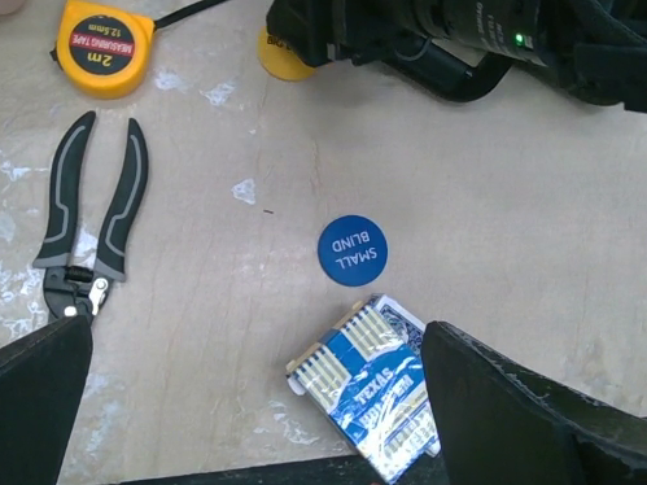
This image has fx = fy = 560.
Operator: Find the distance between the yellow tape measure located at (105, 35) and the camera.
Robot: approx. 354 mm
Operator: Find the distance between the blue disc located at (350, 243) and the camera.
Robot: approx. 386 mm
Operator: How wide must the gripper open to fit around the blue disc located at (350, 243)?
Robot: approx. 49 mm
